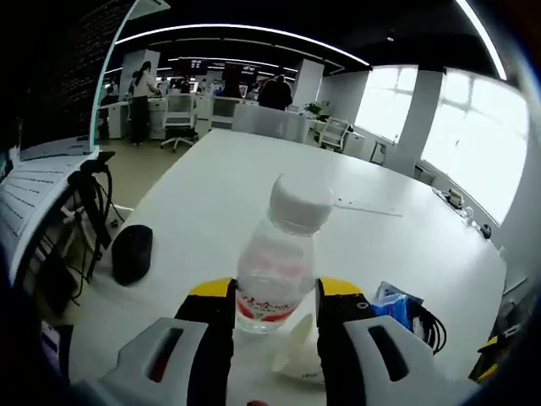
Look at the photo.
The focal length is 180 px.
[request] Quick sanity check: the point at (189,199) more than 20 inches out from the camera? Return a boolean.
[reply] false
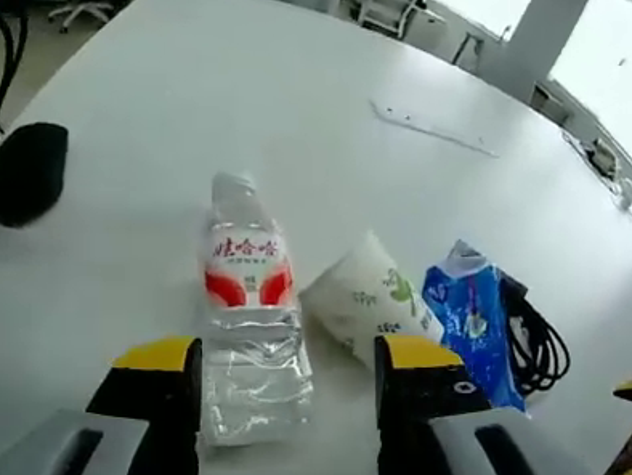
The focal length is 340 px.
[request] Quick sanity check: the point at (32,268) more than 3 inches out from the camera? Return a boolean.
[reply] true
